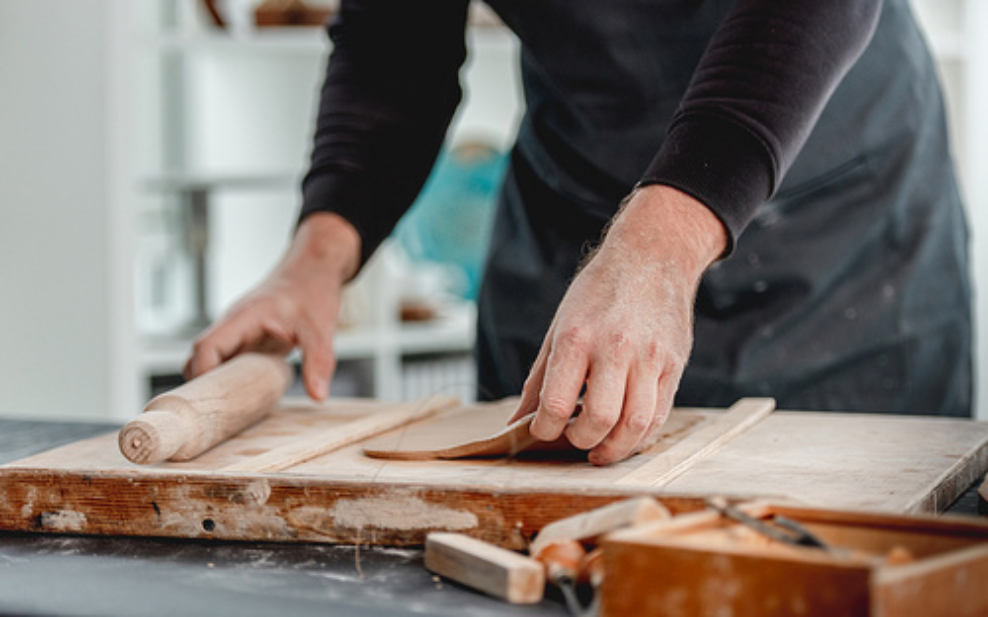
Q1. Can I get the width of the wooden rolling pin?
1: 10 cm
2: 19 cm
3: 5 cm
4: 38 cm
A1. 3

Q2. Report the point-to-point distance between the shelf at (287,38) and the wooden rolling pin at (206,410).
1: 579 cm
2: 297 cm
3: 153 cm
4: 78 cm
A2. 3

Q3. Is the sleeve cuff at (716,169)'s width bigger than 10 cm?
1: Yes
2: No
A3. 2

Q4. nearer the camera? the wooden rolling pin or the shelf at (287,38)
1: the wooden rolling pin
2: the shelf
A4. 1

